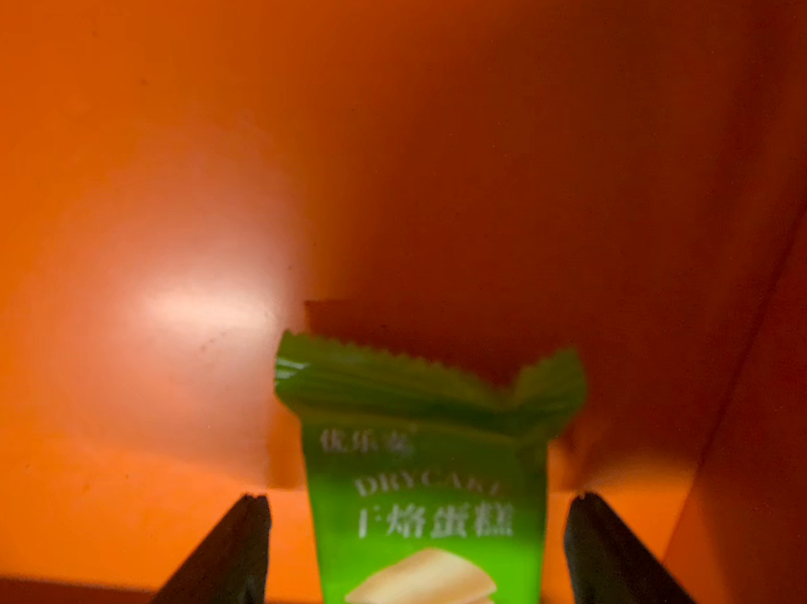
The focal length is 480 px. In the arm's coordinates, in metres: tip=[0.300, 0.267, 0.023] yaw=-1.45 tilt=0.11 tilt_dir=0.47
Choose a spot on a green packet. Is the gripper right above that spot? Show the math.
Green packet: pixel (427, 448)
Where the gripper would land: (414, 527)
Gap right in the image ≈ 0.002 m
Gap up in the image ≈ 0.022 m
Image right, in the arm's axes = (cos(yaw), sin(yaw)) = (cos(-1.45), sin(-1.45)) = (0.121, -0.993)
Image up, in the arm's axes = (-sin(yaw), cos(yaw)) = (0.993, 0.121)
Move = gap right × image right + gap up × image up = 0.002 × (0.121, -0.993) + 0.022 × (0.993, 0.121) = (0.022, 0.001) m
Target = tip + move = (0.300, 0.267) + (0.022, 0.001) = (0.322, 0.268) m
Length of the move = √(0.022² + 0.001²) = 0.022 m
Lined up (within 0.02 m)? 0.022 ≥ 0.02, so no
